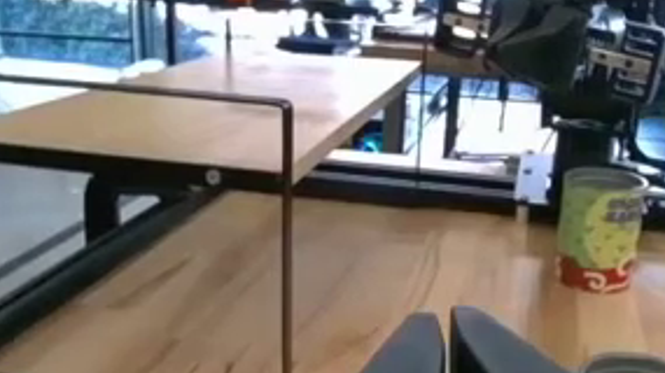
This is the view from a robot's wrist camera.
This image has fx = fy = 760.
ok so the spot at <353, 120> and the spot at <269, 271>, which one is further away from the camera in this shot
the spot at <269, 271>
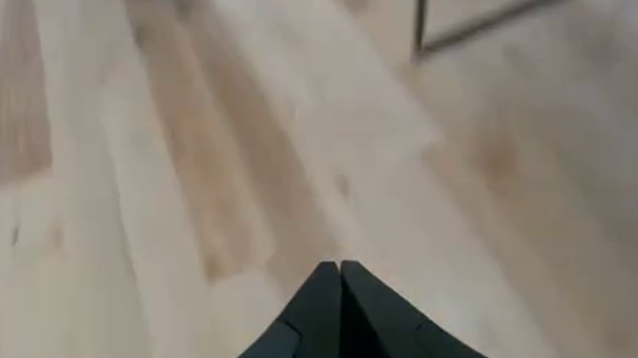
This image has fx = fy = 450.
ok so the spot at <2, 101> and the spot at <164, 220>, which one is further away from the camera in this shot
the spot at <2, 101>
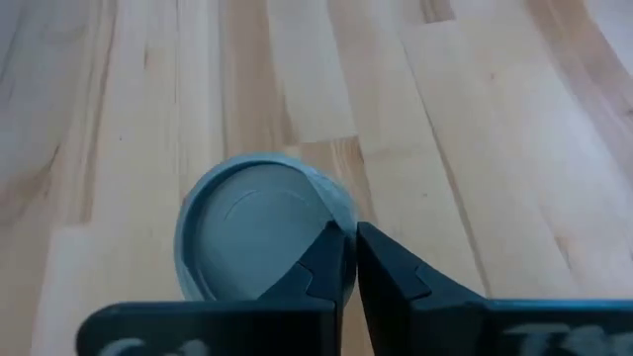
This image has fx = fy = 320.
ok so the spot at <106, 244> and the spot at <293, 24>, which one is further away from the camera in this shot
the spot at <293, 24>
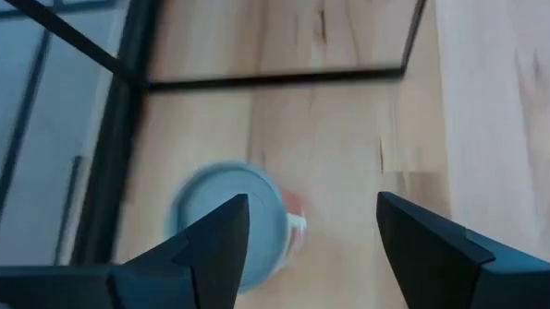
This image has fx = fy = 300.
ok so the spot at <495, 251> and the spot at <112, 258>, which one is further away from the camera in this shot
the spot at <112, 258>
